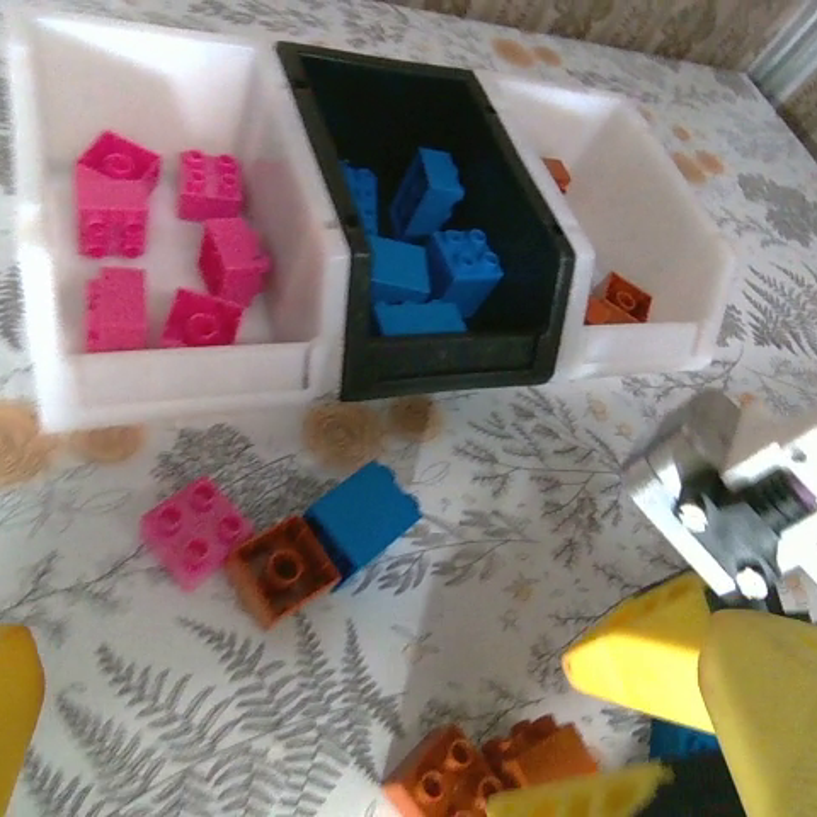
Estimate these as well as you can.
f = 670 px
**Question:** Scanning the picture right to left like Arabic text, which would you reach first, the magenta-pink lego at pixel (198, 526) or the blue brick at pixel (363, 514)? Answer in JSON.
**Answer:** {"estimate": "the blue brick"}

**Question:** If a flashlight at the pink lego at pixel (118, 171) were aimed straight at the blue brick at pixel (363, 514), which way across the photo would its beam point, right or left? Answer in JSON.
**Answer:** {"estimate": "right"}

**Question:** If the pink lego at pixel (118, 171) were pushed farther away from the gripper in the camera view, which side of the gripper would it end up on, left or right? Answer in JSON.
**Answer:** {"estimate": "left"}

